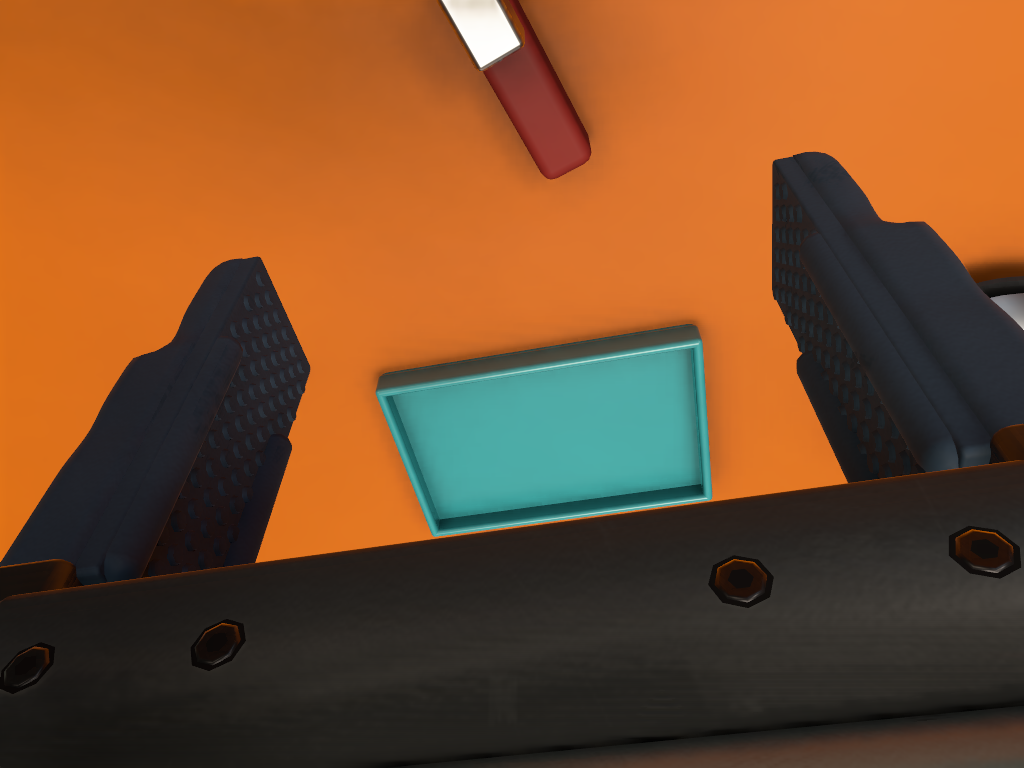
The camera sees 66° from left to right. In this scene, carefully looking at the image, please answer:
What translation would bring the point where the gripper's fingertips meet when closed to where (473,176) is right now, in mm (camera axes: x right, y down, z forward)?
(-15, -50, 116)

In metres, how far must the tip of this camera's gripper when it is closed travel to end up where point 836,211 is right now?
0.058

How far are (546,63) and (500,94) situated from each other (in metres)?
0.016

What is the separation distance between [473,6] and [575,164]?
2.33 inches

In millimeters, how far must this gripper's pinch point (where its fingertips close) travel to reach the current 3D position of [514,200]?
129

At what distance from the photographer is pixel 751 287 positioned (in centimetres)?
29.5

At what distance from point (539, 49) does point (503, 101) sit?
0.018m

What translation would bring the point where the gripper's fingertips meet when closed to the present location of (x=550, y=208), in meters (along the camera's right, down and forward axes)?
(0.012, -0.040, 0.124)

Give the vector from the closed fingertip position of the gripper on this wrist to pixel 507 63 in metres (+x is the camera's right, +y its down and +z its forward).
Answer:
(-0.003, -0.073, 0.080)

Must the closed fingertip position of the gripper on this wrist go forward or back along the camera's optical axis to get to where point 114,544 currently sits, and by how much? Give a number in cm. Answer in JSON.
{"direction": "back", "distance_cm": 5.8}

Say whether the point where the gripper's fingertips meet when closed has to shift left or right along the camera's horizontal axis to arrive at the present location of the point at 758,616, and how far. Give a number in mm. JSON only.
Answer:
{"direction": "right", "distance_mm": 17}

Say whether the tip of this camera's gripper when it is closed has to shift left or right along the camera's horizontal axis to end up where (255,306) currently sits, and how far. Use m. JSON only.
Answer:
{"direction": "left", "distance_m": 0.049}

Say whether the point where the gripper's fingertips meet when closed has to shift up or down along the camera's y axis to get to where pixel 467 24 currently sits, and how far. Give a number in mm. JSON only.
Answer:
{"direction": "up", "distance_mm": 77}

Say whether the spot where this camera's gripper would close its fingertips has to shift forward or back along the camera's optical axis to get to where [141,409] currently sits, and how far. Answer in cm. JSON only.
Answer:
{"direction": "back", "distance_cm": 3.8}

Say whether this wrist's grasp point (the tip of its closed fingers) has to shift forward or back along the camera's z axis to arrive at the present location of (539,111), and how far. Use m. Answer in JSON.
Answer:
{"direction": "forward", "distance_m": 0.089}

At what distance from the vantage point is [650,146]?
0.262 meters

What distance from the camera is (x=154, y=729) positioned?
0.199 ft

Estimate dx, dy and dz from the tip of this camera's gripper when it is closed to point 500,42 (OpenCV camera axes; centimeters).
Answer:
(-0.5, -7.3, 6.6)

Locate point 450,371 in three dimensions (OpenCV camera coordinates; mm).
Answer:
(-25, -5, 313)

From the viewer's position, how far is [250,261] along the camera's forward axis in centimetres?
14.8
